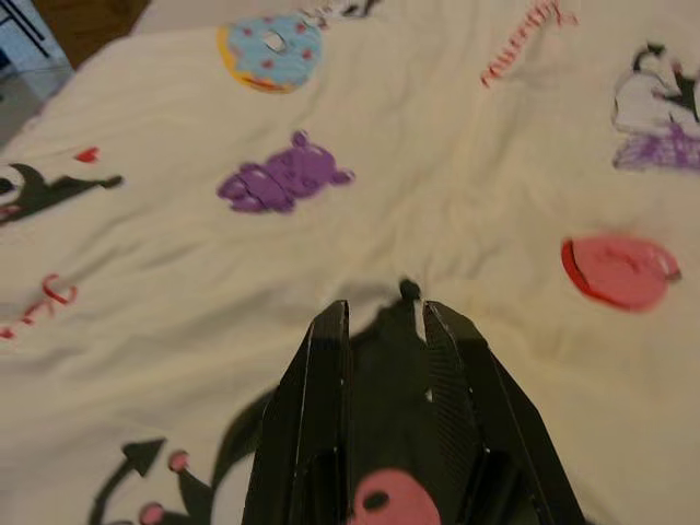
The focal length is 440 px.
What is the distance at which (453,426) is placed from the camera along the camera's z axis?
0.083 metres

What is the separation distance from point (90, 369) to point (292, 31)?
40.7cm

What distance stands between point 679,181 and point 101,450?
0.433 metres

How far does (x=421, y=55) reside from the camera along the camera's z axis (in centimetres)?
46.2

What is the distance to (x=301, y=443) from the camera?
6.9 centimetres

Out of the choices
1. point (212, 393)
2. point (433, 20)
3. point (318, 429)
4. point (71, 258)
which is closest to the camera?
point (318, 429)

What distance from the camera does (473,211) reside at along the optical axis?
0.342 metres

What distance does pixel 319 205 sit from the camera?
0.366 m

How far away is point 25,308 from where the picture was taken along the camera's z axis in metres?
0.326

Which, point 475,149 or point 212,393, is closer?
point 212,393

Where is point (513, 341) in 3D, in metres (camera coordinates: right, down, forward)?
(0.096, 0.049, 0.265)

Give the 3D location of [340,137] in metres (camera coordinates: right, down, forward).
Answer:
(-0.010, -0.114, 0.421)

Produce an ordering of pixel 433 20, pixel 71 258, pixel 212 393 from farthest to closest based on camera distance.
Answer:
pixel 433 20 > pixel 71 258 > pixel 212 393

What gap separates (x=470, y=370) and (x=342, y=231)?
0.267 m

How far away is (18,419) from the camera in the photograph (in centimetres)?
27.8

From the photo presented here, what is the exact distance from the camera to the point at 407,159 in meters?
0.394

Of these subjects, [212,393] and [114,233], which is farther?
[114,233]

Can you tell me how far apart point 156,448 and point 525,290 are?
241 millimetres

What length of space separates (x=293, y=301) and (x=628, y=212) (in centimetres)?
24.9

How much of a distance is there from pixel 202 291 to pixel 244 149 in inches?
6.83

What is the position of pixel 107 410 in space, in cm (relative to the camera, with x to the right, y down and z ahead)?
(-14.7, 9.2, 27.0)

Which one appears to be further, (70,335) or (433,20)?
(433,20)

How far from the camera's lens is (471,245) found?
0.319m
